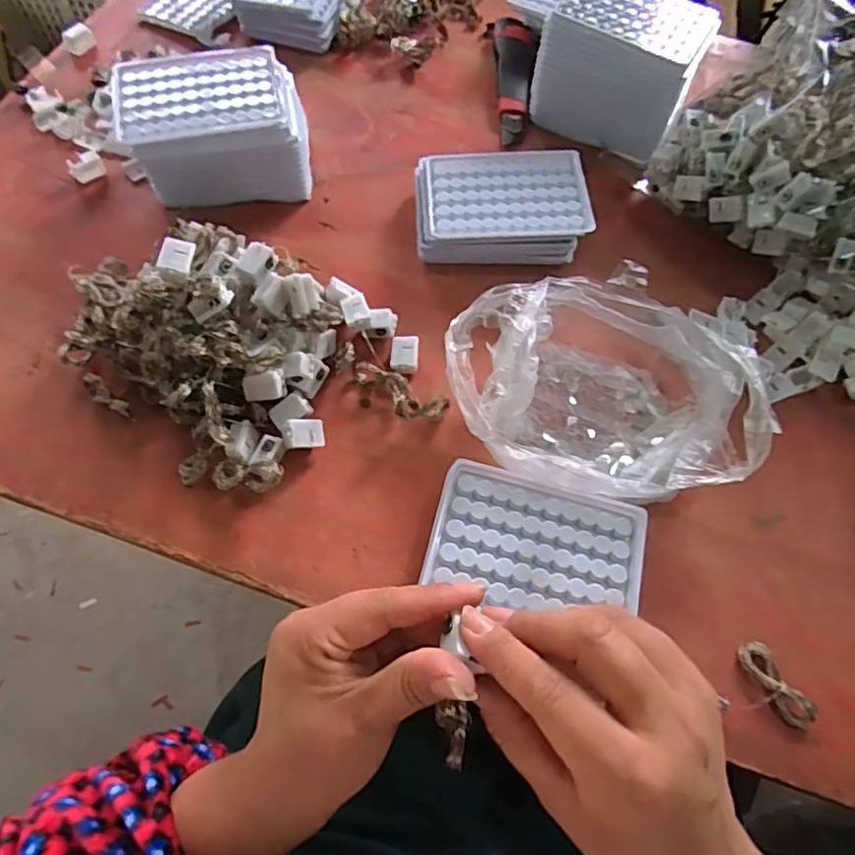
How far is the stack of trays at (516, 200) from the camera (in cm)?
50.4
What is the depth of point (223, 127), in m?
0.47
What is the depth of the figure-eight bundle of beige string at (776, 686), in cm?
36.5
